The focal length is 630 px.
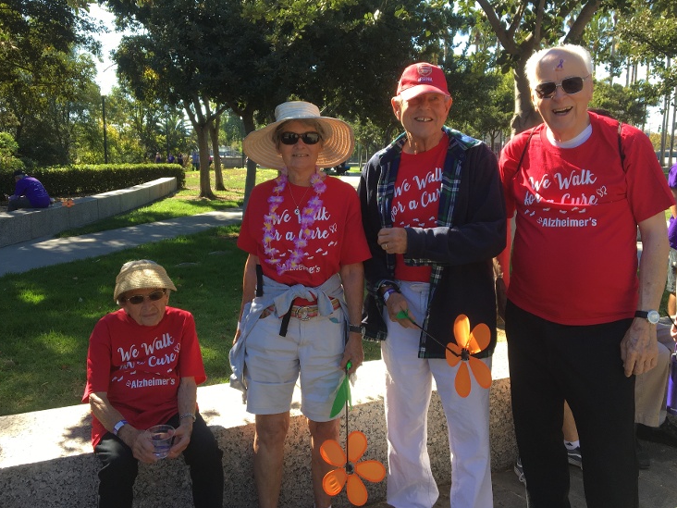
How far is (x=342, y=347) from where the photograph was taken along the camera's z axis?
2.65m

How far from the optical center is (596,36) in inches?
354

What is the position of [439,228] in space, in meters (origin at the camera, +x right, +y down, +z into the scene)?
(0.39, -0.10, 2.44)

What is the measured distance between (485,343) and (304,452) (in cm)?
106

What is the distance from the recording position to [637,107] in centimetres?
3502

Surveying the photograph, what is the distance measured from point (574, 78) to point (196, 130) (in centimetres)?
1930

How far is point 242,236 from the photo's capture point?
8.98 ft

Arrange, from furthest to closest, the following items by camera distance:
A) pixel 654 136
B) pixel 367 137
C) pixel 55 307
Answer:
pixel 654 136, pixel 367 137, pixel 55 307

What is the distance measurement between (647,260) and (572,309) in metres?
0.31

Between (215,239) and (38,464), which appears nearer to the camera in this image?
(38,464)

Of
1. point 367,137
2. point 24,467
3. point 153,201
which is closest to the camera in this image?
point 24,467

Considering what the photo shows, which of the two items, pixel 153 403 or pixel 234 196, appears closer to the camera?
pixel 153 403

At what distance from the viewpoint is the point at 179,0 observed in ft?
31.8

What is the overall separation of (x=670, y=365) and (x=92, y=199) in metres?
12.8

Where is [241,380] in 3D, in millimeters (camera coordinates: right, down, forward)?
(-408, 535, 2680)

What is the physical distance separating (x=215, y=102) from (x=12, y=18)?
5.69 meters

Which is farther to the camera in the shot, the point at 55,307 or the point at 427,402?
the point at 55,307

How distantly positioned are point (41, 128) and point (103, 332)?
132ft

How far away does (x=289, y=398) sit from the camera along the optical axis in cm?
268

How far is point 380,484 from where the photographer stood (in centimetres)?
318

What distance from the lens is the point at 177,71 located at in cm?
991

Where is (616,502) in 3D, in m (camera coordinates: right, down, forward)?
(1.03, 0.93, 2.39)

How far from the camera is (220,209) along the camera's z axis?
16.4 metres
